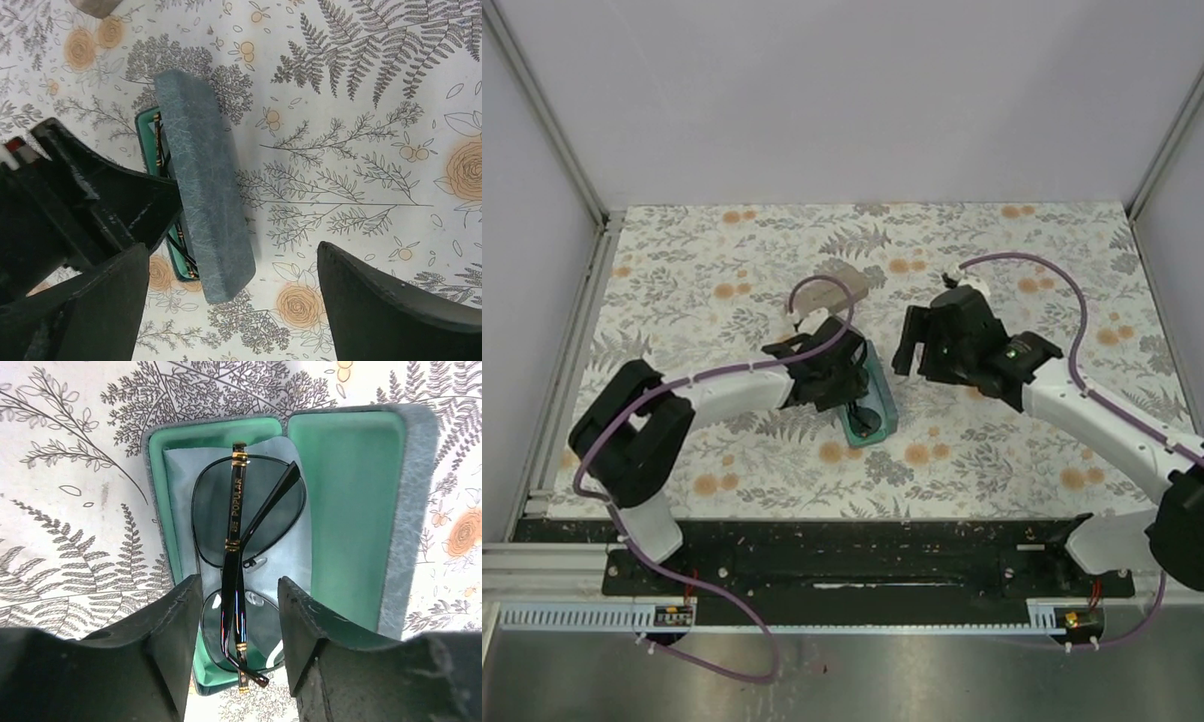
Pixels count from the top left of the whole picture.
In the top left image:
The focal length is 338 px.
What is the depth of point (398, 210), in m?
0.253
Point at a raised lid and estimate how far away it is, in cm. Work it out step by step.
Position in the image: (201, 181)
Edges: (180, 72), (234, 296)
Apparent span = √((234 - 180)² + (296 - 72)²) = 230 px
Physical span ≈ 15.4 cm
Depth = focal length · physical span / apparent span = 338 · 15.4 / 230 = 22.6 cm
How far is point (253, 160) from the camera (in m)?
0.288
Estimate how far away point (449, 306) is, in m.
0.079
